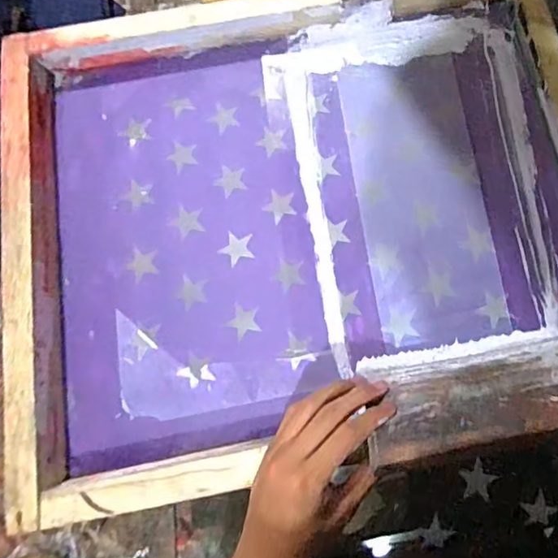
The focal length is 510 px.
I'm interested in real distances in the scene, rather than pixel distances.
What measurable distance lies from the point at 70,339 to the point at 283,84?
12.29 inches

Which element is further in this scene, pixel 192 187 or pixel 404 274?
pixel 192 187

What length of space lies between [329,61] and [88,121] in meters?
0.255

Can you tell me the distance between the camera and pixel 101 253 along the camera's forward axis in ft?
1.804

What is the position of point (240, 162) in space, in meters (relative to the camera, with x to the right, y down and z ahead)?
(-0.033, -0.121, 0.532)

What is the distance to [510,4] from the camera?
46.7 cm

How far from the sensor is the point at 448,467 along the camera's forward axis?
448 mm

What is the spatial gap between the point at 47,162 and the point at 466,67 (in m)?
0.429

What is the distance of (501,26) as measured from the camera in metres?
0.482

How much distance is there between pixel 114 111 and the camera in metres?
0.573

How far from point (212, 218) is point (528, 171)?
12.42 inches

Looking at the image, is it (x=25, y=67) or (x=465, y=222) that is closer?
(x=465, y=222)

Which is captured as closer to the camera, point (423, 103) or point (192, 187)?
point (423, 103)

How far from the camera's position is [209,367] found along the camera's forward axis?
51.1 centimetres

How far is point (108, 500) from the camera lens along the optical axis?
18.60 inches

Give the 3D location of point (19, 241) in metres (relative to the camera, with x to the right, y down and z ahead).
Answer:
(-0.216, -0.041, 0.522)

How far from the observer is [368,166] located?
498 millimetres

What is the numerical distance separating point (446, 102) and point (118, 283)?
1.190ft

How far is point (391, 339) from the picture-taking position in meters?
0.476

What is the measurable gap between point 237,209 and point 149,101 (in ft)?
0.513

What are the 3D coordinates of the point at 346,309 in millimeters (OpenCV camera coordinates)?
(67, 25, 489)
